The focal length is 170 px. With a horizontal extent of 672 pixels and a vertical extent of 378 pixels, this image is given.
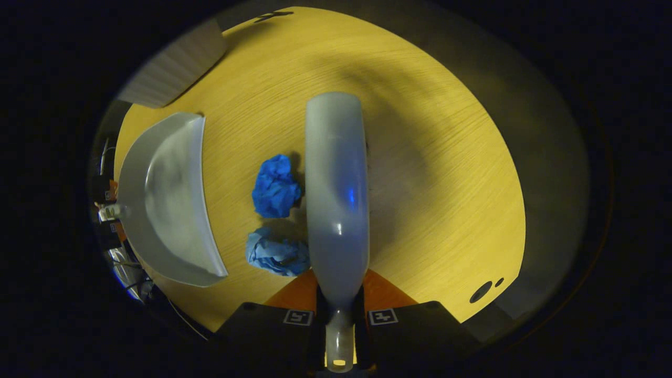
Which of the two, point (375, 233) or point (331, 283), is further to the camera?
point (375, 233)

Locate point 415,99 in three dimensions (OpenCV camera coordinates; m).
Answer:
(0.086, -0.117, 0.144)

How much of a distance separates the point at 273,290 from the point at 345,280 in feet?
0.493

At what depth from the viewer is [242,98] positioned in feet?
0.486

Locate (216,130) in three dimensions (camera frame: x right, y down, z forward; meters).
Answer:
(-0.148, -0.086, 0.152)

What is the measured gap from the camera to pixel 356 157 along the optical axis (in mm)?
86

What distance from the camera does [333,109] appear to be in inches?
3.29

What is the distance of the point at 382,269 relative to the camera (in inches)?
6.61

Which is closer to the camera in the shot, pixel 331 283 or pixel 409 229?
pixel 331 283

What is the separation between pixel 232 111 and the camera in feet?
0.491

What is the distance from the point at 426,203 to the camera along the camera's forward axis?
15.7 cm

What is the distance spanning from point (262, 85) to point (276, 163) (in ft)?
0.399

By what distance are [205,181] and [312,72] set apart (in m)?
0.196

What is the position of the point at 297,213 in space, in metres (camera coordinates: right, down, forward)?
(-0.039, 0.023, 0.160)

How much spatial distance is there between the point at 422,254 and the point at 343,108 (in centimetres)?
18.4

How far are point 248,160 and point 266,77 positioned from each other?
4.82 inches

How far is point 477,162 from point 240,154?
0.910ft

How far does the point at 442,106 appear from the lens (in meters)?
0.143

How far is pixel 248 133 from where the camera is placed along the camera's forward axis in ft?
0.499

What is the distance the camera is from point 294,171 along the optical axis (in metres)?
0.156
